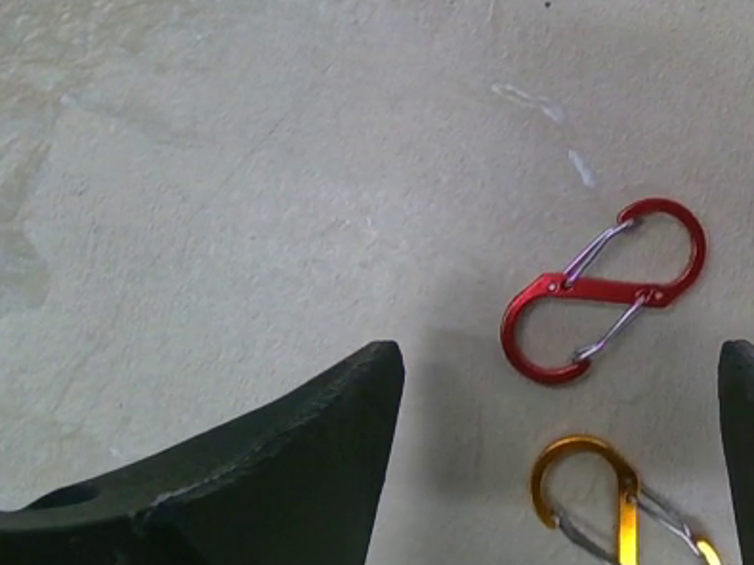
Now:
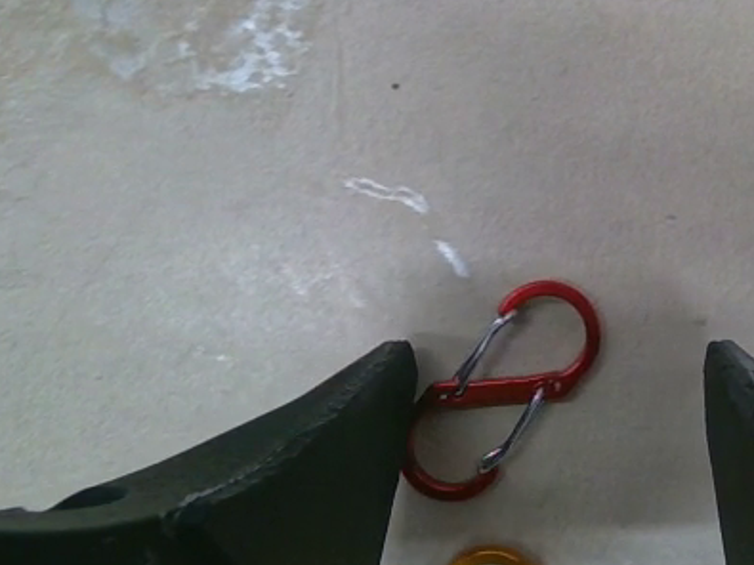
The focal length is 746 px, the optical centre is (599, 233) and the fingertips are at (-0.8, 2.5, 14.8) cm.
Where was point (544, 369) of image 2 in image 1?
[649, 279]
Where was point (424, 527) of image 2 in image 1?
[525, 407]
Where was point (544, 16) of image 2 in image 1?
out of view
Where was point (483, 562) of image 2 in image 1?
[577, 447]
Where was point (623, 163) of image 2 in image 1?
[747, 98]
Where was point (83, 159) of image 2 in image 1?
[262, 39]
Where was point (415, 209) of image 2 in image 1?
[552, 118]
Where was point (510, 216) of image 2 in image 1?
[638, 135]
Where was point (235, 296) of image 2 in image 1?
[382, 178]
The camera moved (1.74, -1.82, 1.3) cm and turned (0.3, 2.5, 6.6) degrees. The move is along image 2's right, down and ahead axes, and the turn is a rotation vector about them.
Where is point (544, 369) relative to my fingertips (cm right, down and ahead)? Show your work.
In image 1: (649, 279)
Lens distortion: small
Without the rotation = (649, 279) rotated by (-0.3, -2.5, -6.6) degrees = (622, 279)
Disparity in y = 279 − 369 = -90 px
Pixels from centre = 279 − 233 = 46 px
Depth = (focal length × move down − pixels from centre × move ahead) / disparity = (746 × (-1.82) − 46 × 1.3) / (-90) = (-1357.72 − 59.8) / (-90) = -1417.52 / (-90) = 15.8 cm
Right of the camera = (x − centre x) × depth / focal length = (544 − 599) × 15.8 / 746 = -1.2 cm
Down from the camera = (y − centre y) × depth / focal length = (369 − 233) × 15.8 / 746 = 2.9 cm
From the fingertips = (right, down, depth) − fingertips = (-1.2, 2.9, 15.8) − (-0.8, 2.5, 14.8) = (-0.4, 0.4, 1.0) cm
Between the fingers? maybe
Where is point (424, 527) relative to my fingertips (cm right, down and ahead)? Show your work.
In image 1: (525, 407)
Lens distortion: small
Without the rotation = (525, 407) rotated by (-0.3, -2.5, -6.6) degrees = (513, 421)
Disparity in y = 421 − 527 = -106 px
Pixels from centre = 421 − 233 = 188 px
Depth = (focal length × move down − pixels from centre × move ahead) / disparity = (746 × (-1.82) − 188 × 1.3) / (-106) = (-1357.72 − 244.4) / (-106) = -1602.12 / (-106) = 15.1 cm
Right of the camera = (x − centre x) × depth / focal length = (424 − 599) × 15.1 / 746 = -3.5 cm
Down from the camera = (y − centre y) × depth / focal length = (527 − 233) × 15.1 / 746 = 6.0 cm
From the fingertips = (right, down, depth) − fingertips = (-3.5, 6.0, 15.1) − (-0.8, 2.5, 14.8) = (-2.7, 3.5, 0.3) cm
Between the fingers? no
